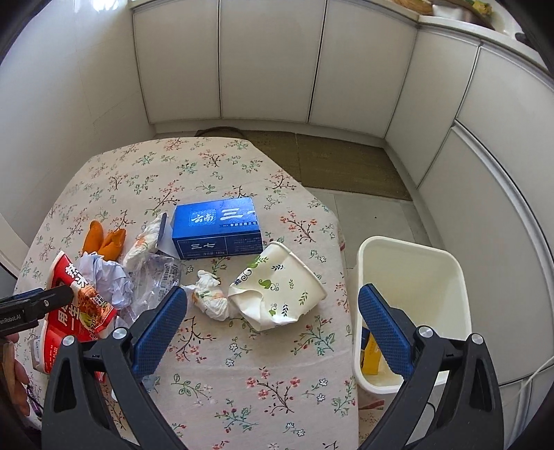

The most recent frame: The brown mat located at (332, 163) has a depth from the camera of 83.9 centimeters.
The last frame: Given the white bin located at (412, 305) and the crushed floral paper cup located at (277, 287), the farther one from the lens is the white bin.
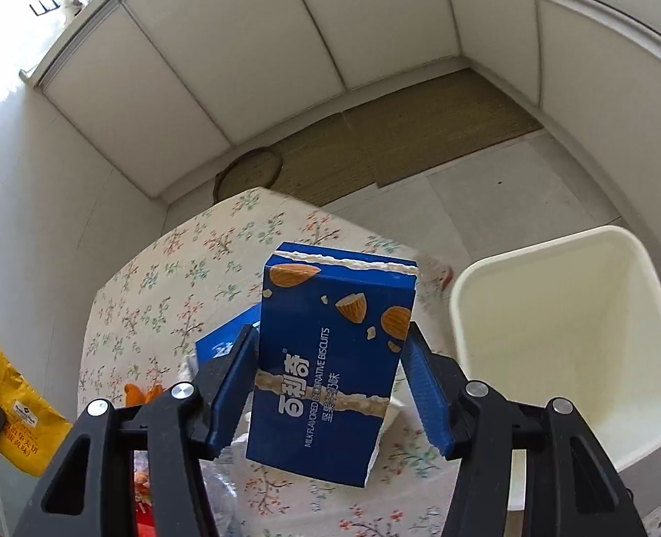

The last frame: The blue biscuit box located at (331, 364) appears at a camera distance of 10.5 centimeters.
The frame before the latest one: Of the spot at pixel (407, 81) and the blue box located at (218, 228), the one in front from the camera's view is the blue box located at (218, 228).
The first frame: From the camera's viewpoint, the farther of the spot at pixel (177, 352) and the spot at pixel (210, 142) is the spot at pixel (210, 142).
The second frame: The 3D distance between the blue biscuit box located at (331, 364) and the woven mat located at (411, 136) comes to 76.5 centimeters.
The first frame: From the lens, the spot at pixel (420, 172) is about 63.8 centimeters away.
